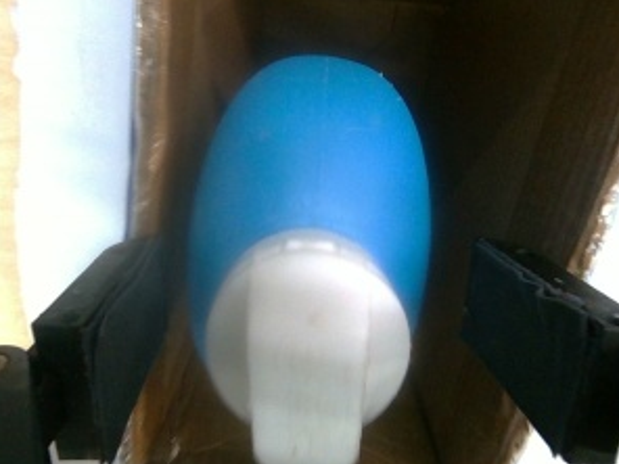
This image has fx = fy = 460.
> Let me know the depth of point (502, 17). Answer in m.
0.16 metres.
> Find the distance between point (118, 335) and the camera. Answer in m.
Point (118, 335) sits about 0.07 metres away.
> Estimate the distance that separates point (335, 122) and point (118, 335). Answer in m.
Somewhere around 0.05 metres.
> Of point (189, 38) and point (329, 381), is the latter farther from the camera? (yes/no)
No
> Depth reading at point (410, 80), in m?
Roughly 0.24 metres.
